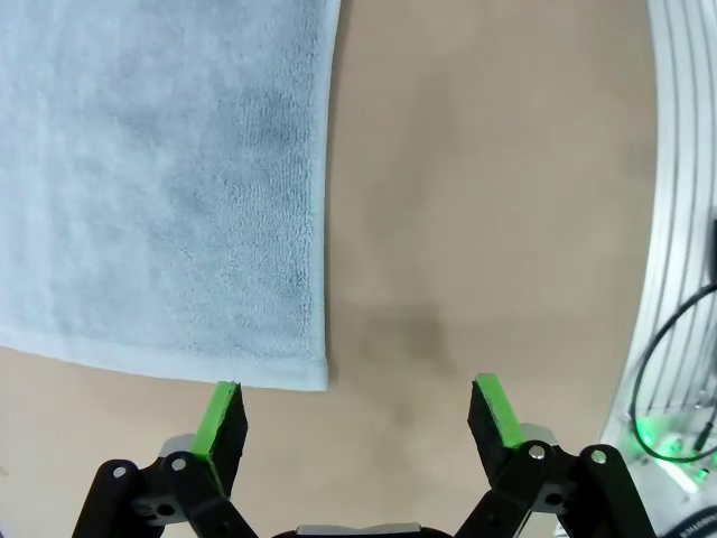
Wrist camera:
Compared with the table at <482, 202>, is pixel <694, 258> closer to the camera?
Nope
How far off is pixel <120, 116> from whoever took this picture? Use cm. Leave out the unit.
17.8
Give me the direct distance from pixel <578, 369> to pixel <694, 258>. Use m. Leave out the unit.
0.260
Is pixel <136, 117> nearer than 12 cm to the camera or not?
Nope
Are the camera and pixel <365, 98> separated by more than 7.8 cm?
Yep
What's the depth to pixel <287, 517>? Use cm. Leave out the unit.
23.1
